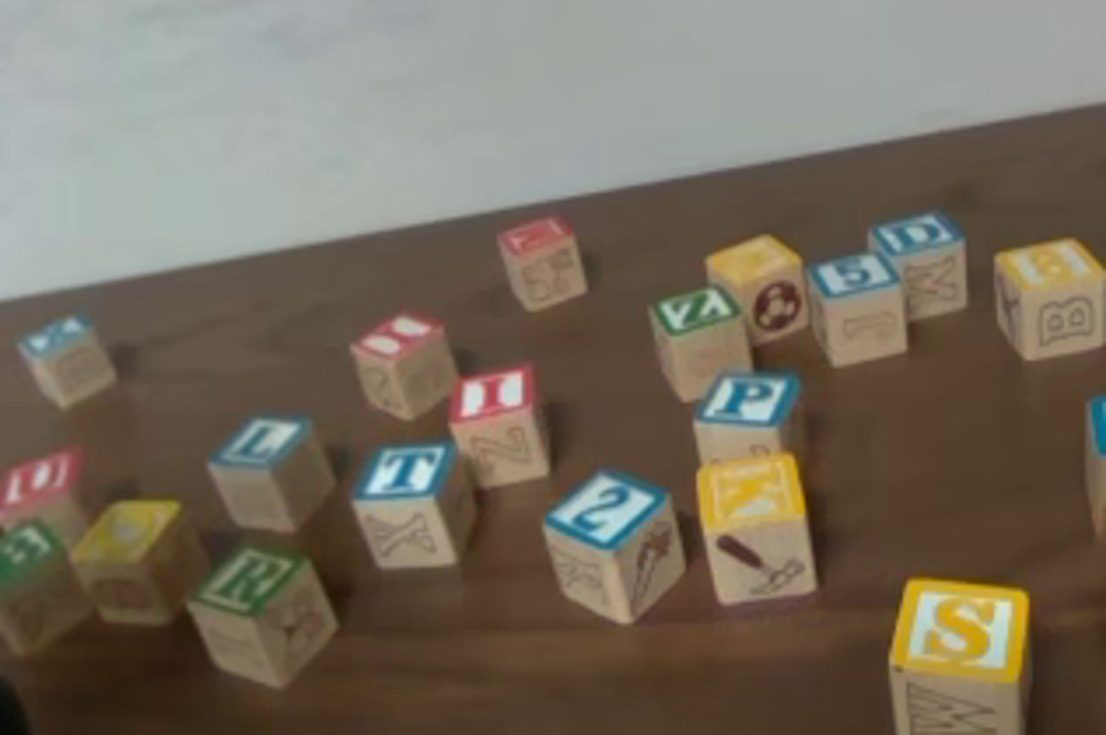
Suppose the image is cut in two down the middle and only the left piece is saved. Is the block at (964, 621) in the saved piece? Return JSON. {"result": "no"}
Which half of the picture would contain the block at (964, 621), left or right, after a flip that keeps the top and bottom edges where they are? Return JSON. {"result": "left"}
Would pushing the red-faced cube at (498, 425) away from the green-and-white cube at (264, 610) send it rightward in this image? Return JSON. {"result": "yes"}
